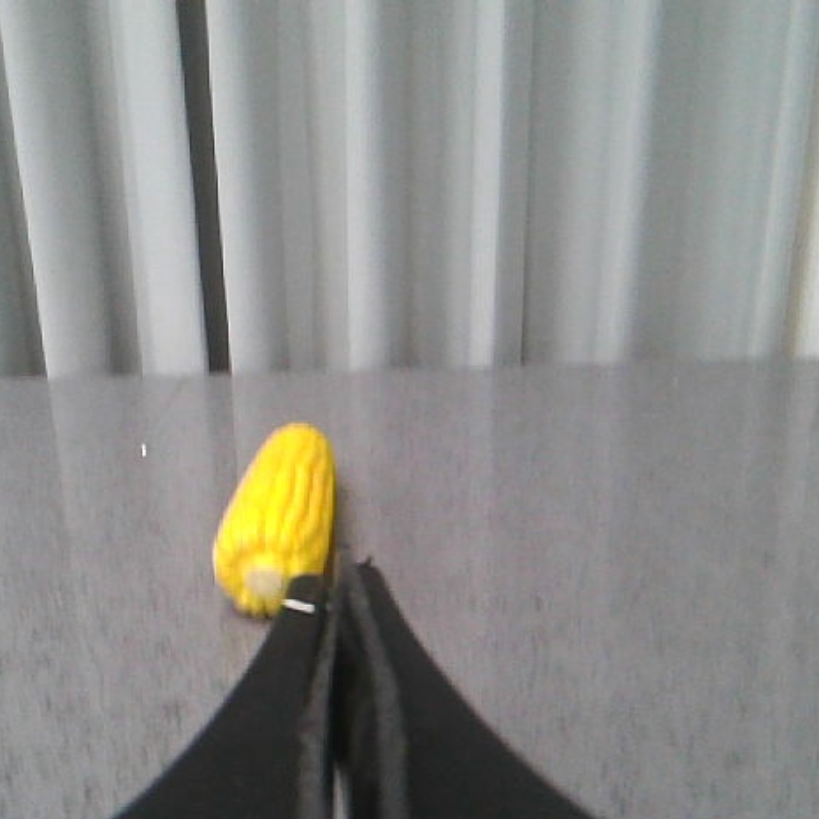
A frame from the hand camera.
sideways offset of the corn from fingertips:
2.5cm to the left
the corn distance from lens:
37.9cm
